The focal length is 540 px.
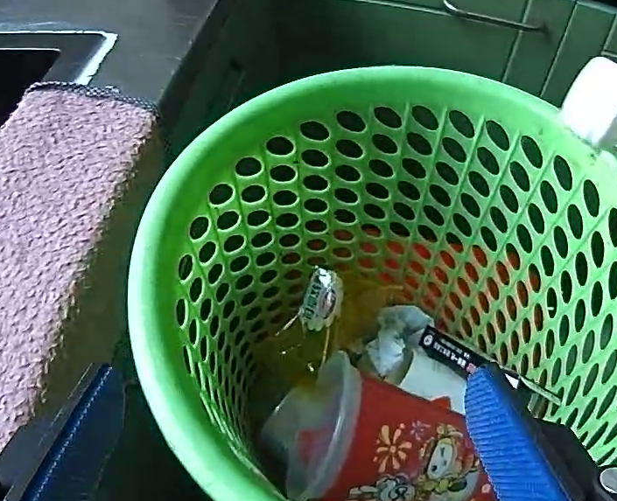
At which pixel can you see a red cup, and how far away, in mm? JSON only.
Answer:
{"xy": [396, 464], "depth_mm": 273}

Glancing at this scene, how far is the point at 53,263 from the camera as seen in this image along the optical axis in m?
0.240

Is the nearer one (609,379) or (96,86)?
(609,379)

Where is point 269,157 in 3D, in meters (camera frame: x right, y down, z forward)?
(-0.021, -0.051, 0.292)

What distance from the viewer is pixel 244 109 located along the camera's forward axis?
0.268 meters

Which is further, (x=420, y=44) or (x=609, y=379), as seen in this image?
(x=420, y=44)

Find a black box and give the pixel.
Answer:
(453, 363)

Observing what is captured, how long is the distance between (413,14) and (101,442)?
63.2cm

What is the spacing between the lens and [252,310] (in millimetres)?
357

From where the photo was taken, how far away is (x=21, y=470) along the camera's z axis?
0.073 metres

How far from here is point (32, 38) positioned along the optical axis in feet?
1.154

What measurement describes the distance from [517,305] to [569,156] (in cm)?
12.2

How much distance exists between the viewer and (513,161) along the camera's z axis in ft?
1.024

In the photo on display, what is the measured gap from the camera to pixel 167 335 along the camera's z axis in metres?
0.201

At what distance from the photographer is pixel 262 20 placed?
0.578 m

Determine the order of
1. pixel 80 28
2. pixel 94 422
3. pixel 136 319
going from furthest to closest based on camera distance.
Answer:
pixel 80 28, pixel 136 319, pixel 94 422

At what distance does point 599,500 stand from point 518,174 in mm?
275

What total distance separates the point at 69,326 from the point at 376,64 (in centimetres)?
56.5

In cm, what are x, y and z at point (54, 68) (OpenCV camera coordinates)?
(-17.5, -12.4, 32.8)
